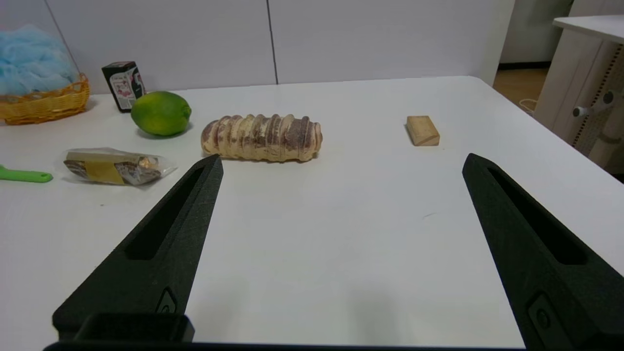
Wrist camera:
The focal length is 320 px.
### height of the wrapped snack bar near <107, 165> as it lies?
1.5in.

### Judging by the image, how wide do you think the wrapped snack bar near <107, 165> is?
1.5in.

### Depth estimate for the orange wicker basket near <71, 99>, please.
21.3in.

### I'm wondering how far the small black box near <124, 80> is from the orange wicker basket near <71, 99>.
4.1in.

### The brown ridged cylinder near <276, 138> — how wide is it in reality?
2.3in.

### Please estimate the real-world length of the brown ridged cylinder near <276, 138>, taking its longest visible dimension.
5.9in.

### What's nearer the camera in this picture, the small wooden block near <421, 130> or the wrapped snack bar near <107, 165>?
The wrapped snack bar.

